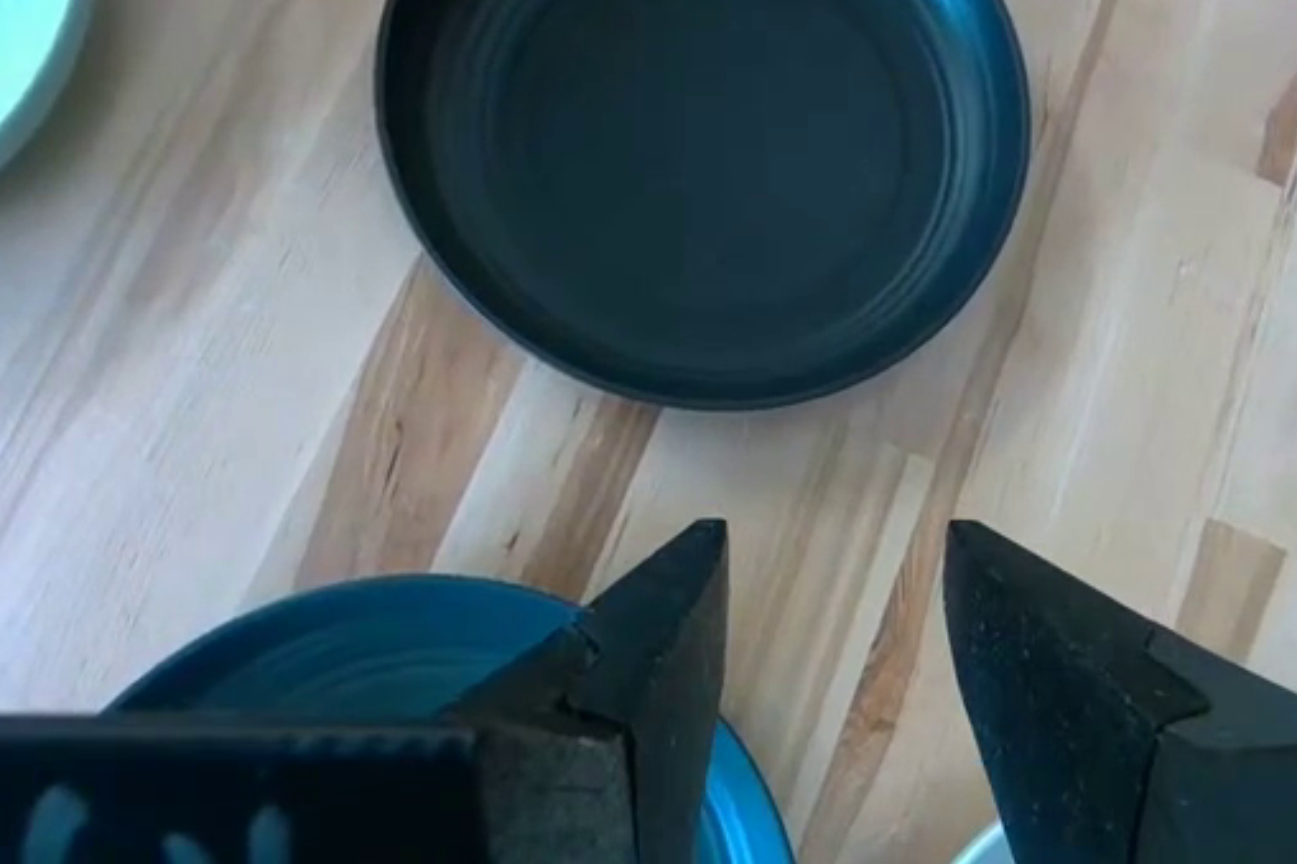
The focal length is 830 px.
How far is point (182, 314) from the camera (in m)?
0.24
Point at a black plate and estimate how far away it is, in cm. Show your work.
Pixel: (704, 166)
Edges: (391, 179), (1025, 179)
Span in pixels = 1025 - 391 = 634 px
Real span ≈ 19.0 cm
Distance from the camera = focal length × real span / span in pixels = 830 × 19.0 / 634 = 24.9 cm
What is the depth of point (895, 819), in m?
0.25
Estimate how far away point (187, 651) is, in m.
0.20
